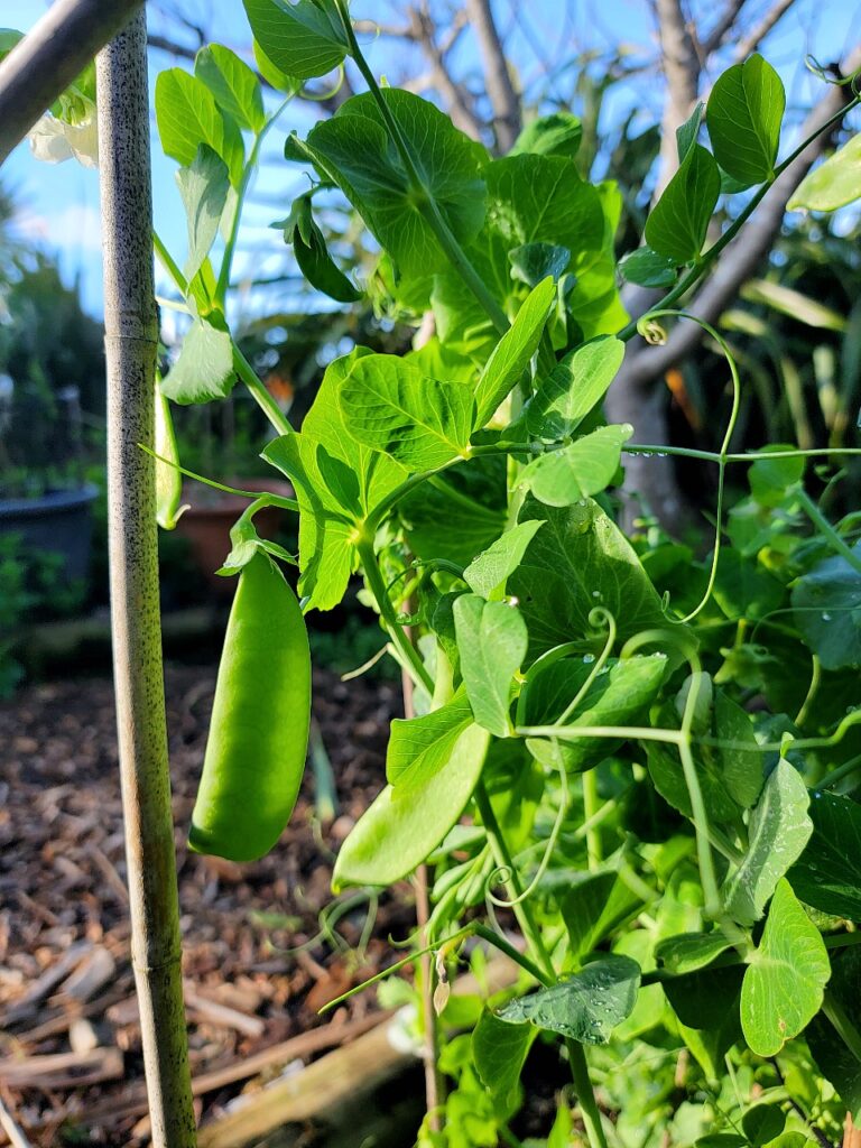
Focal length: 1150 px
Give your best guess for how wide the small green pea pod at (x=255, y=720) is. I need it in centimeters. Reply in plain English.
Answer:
The small green pea pod at (x=255, y=720): about 2.4 centimeters.
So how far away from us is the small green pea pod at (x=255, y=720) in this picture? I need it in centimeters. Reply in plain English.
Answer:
Looks like 29.0 centimeters.
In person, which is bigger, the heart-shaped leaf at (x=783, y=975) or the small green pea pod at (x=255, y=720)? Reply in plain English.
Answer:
The small green pea pod, in real size.
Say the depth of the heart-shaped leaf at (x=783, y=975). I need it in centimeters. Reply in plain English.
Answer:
Close to 25.4 centimeters.
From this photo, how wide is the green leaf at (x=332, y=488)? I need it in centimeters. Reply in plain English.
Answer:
Something like 3.3 centimeters.
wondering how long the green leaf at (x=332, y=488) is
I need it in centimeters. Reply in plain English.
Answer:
6.1 centimeters end to end.
